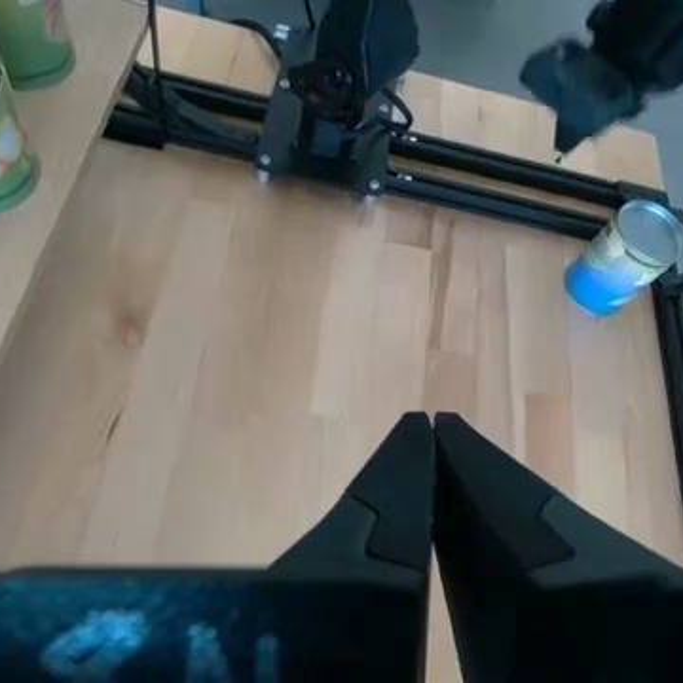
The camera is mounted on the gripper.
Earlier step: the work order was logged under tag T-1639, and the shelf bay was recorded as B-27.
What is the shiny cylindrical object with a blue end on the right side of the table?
A can
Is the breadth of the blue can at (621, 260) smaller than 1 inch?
No.
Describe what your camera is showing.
Your black gripper is over a light wooden tabletop with a can on the right, black rails and another piece of robotic equipment at the far side, and green containers at the left.
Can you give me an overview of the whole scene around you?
You are looking down at a light wooden work surface, with your black gripper fingers closed together at the bottom of the view. Black rails with mounted robotic equipment run along the far side, and a partly blue can sits near the corner on the right. Green containers stand on a separate light surface at the upper left.
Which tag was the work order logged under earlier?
T-1639
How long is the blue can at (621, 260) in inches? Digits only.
4.6
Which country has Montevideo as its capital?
Uruguay
